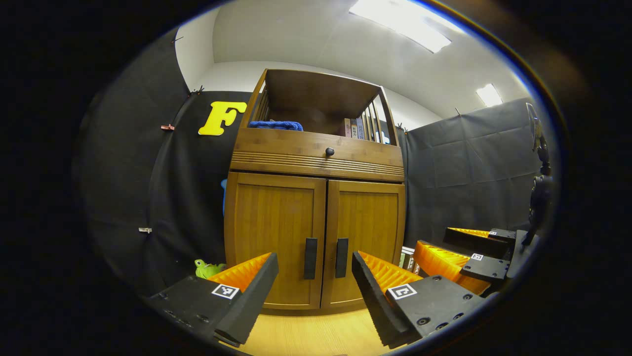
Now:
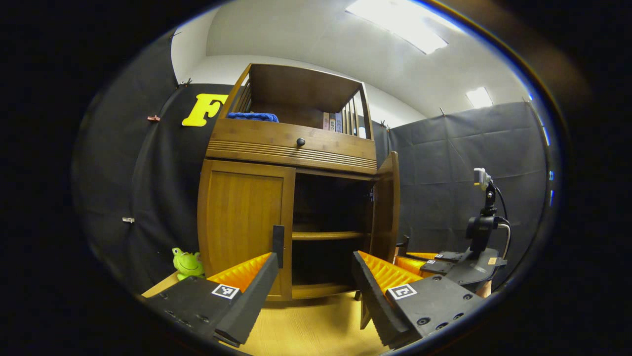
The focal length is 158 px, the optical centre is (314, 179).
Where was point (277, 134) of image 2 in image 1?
[304, 144]
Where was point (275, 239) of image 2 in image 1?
[308, 251]
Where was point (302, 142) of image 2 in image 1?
[331, 152]
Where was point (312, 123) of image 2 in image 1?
[333, 130]
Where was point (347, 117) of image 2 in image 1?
[368, 123]
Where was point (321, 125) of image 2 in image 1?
[343, 132]
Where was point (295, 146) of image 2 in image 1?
[323, 156]
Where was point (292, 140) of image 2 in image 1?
[320, 149]
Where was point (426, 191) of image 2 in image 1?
[446, 193]
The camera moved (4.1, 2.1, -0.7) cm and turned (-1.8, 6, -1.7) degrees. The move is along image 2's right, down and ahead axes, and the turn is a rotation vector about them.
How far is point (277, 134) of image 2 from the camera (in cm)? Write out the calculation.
Same point in image 1: (304, 144)
Lens distortion: too large to triangulate
Estimated depth ≈ 45.8 cm
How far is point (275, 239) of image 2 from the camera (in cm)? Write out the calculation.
Same point in image 1: (308, 251)
Lens distortion: too large to triangulate
Estimated depth ≈ 38.3 cm
